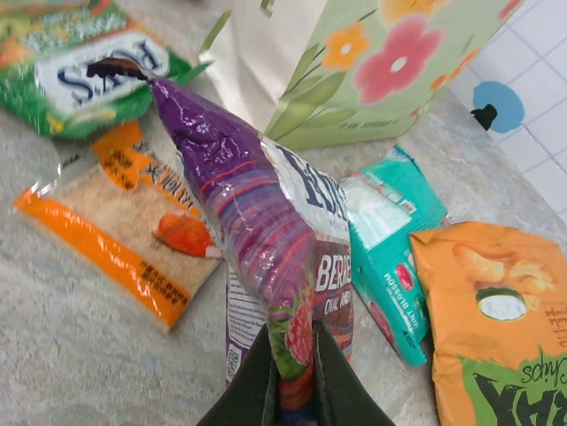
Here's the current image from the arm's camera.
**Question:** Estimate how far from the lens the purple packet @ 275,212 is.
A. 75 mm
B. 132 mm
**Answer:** A. 75 mm

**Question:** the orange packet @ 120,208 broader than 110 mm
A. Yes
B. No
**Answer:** B. No

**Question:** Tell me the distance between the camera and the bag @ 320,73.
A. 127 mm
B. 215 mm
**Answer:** B. 215 mm

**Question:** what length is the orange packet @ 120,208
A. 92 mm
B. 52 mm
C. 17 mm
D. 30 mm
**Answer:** A. 92 mm

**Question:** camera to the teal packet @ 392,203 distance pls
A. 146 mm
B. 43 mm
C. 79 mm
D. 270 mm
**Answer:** D. 270 mm

